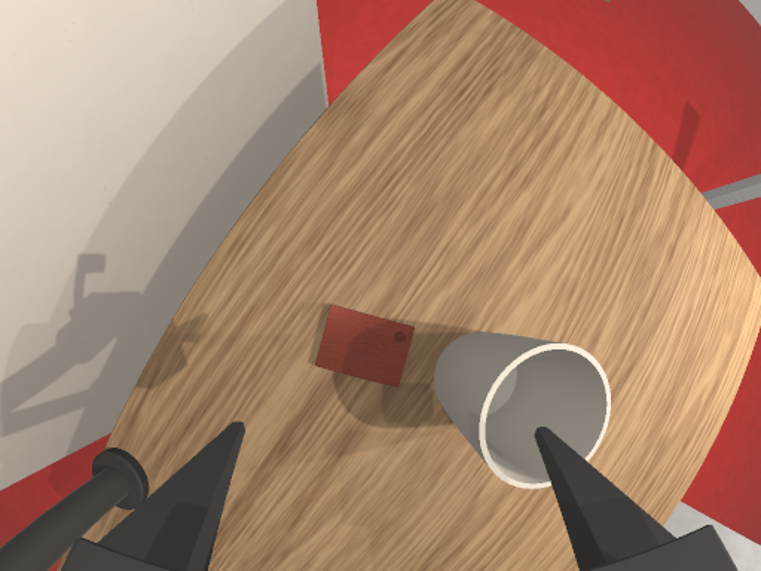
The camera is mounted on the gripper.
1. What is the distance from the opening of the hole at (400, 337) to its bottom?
0.3 inches.
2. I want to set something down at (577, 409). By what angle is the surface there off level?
90°.
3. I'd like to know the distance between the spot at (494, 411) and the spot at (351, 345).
7.6 inches.
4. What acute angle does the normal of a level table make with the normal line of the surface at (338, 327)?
0°.
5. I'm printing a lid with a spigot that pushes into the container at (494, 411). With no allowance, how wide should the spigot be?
4.3 inches.
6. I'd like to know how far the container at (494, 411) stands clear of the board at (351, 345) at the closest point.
1.5 inches.
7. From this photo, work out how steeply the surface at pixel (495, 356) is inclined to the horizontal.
90°.
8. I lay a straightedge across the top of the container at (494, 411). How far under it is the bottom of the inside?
7.1 inches.
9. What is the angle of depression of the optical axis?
85°.
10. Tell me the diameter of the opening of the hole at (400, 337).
0.5 inches.
